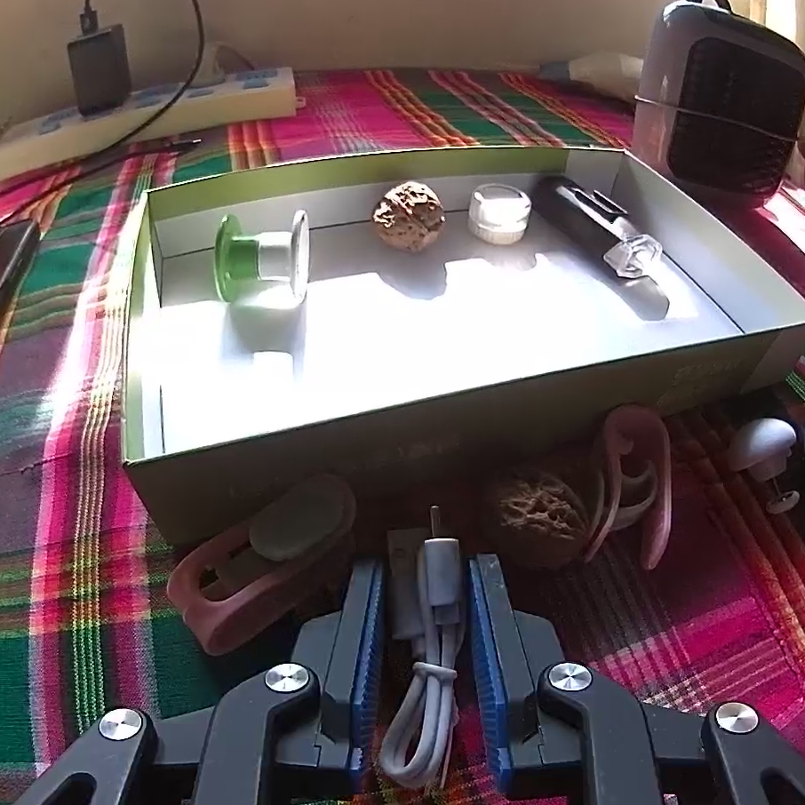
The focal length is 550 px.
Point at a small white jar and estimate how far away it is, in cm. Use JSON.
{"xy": [498, 214], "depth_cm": 22.6}
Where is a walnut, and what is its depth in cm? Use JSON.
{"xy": [410, 217], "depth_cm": 20.6}
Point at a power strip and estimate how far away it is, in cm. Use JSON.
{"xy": [134, 112], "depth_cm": 30.5}
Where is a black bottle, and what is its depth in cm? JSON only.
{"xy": [593, 231], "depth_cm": 22.6}
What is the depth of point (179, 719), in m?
0.070
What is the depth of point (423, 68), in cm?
46.4
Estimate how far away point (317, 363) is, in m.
0.178
